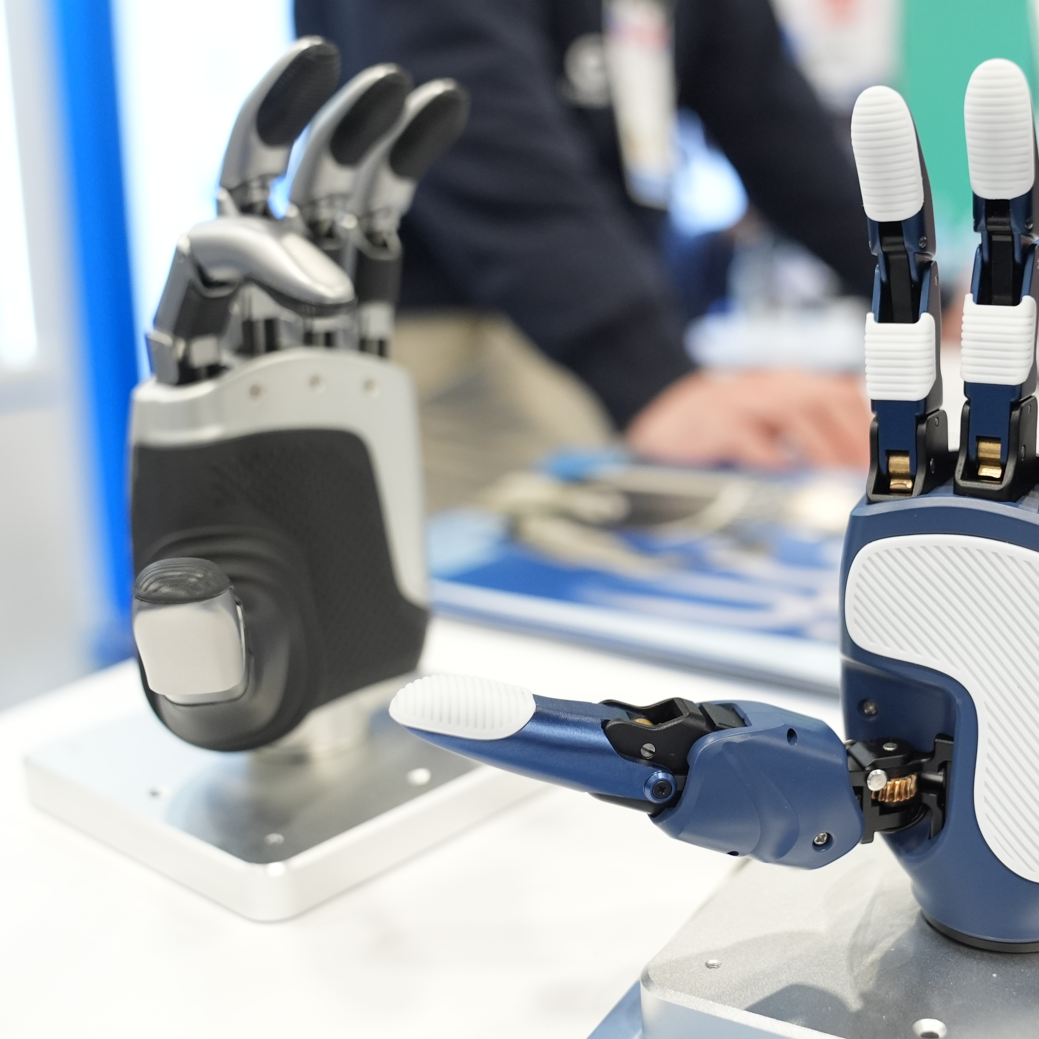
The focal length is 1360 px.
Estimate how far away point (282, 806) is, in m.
0.413
